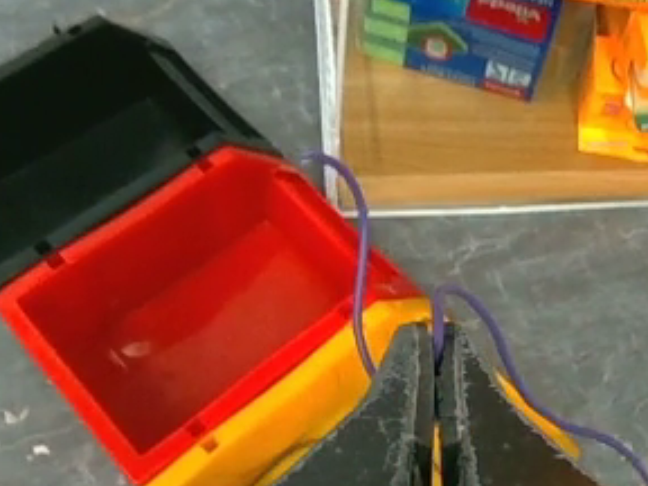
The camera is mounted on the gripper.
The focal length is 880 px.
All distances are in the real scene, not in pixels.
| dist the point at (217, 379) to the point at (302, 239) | 4 inches. |
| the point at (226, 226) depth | 20 inches. |
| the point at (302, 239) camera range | 20 inches. |
